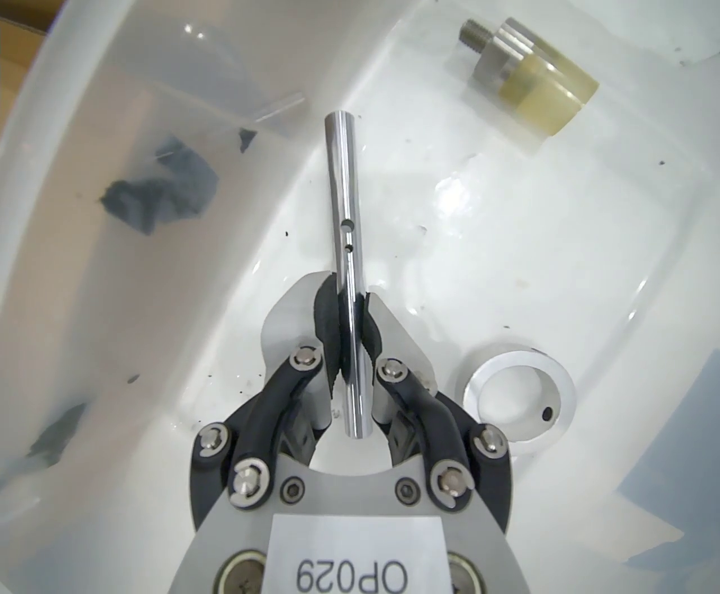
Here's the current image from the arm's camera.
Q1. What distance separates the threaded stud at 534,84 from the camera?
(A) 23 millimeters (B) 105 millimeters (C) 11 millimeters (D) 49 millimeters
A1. B

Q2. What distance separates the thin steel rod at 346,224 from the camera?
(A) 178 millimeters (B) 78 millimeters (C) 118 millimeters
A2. C

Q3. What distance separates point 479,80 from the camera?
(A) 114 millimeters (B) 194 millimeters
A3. A

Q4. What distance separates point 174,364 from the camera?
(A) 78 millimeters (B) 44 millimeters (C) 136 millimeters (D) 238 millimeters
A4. C

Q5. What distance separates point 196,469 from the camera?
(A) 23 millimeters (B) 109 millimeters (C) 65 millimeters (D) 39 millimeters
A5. C

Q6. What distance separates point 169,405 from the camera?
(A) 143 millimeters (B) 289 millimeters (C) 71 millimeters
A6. A

